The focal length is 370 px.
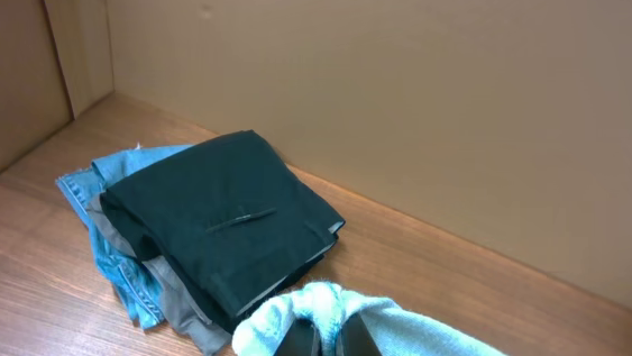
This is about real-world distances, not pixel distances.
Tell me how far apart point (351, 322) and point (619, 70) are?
1.862 feet

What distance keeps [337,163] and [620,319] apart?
67.5 cm

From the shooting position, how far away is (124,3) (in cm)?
61.4

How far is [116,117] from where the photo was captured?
27.70 inches

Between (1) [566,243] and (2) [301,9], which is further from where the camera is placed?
(1) [566,243]

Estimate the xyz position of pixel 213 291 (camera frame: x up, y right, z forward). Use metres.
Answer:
(-0.127, -0.114, 0.408)

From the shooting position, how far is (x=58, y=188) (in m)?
0.574

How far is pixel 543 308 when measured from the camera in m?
0.680

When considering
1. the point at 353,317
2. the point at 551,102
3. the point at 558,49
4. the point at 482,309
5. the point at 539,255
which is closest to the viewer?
the point at 353,317

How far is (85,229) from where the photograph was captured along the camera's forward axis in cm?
54.2

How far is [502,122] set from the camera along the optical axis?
1.814 ft

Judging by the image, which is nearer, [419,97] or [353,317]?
[353,317]

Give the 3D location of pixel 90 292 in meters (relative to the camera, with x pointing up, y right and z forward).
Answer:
(-0.152, -0.298, 0.486)

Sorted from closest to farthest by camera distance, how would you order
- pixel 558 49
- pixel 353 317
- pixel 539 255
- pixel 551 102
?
pixel 353 317
pixel 558 49
pixel 551 102
pixel 539 255

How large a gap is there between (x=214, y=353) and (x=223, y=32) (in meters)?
0.479

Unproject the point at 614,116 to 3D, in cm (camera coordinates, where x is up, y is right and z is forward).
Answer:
(8.7, 42.2, 49.4)

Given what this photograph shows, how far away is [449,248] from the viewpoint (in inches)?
28.07

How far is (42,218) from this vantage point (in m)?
0.536

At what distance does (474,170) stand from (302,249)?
1.114 feet

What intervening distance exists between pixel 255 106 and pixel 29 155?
14.51 inches

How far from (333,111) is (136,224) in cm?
35.4

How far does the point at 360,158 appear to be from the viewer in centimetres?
68.4

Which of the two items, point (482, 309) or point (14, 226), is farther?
point (482, 309)
